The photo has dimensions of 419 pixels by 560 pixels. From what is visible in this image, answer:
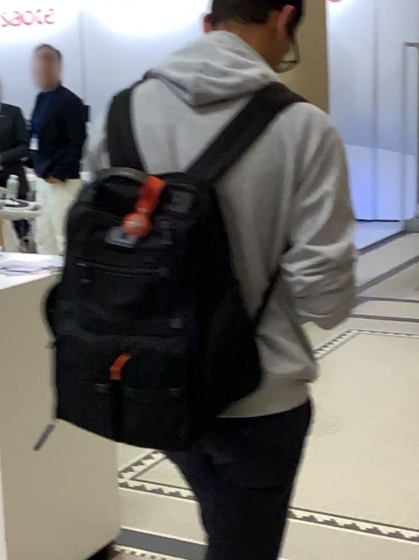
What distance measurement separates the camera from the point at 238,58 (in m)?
1.84

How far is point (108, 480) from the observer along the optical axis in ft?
11.4

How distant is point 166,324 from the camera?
1.64m

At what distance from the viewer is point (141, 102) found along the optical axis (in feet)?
5.95

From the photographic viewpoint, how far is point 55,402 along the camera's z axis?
1725mm

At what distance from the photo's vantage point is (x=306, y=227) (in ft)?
5.68

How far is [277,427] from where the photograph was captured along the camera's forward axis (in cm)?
183
